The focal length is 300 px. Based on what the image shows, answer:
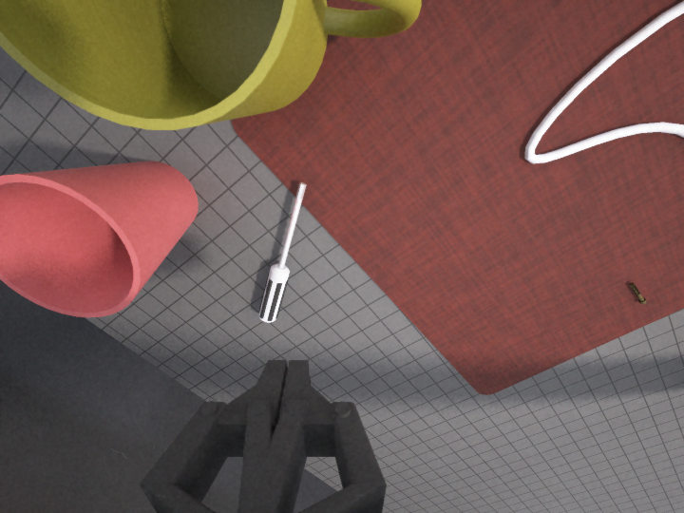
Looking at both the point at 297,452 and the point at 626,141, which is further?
the point at 626,141

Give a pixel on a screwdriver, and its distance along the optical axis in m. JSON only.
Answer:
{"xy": [279, 270], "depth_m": 0.217}

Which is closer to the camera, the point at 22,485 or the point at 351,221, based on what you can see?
the point at 351,221

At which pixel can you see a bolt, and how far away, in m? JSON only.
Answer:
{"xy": [637, 294], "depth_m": 0.233}

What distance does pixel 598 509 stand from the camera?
1.336ft

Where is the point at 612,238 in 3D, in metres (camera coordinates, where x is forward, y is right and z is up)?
(0.215, 0.195, 0.013)

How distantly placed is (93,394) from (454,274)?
377 mm

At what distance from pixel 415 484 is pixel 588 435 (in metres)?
0.208

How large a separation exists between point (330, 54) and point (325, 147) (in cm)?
4.9

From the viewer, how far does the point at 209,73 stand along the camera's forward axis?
0.166 metres

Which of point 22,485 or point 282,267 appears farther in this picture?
point 22,485

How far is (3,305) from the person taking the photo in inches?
11.37

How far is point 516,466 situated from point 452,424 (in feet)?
0.403

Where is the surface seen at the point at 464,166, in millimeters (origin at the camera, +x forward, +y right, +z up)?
(192, 79, 58)

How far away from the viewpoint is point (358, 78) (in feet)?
0.557

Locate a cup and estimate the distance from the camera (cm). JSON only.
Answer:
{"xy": [80, 243], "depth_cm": 17.1}

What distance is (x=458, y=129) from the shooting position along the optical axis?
0.182 m

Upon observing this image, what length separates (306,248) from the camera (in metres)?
0.224

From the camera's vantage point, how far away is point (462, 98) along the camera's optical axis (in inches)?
6.84

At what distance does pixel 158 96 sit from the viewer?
0.119 meters
